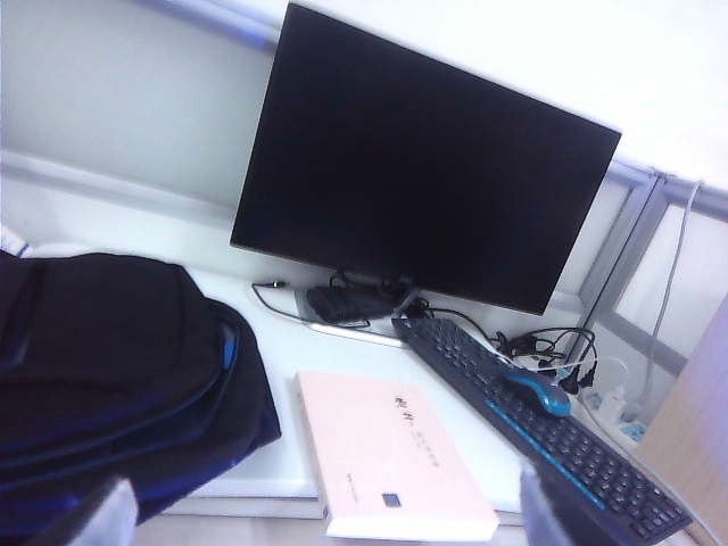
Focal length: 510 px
**From this vantage point, how far off is the book?**
About 502mm.

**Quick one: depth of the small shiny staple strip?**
I can't answer that: there isn't a small shiny staple strip in the photo.

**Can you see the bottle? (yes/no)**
No.

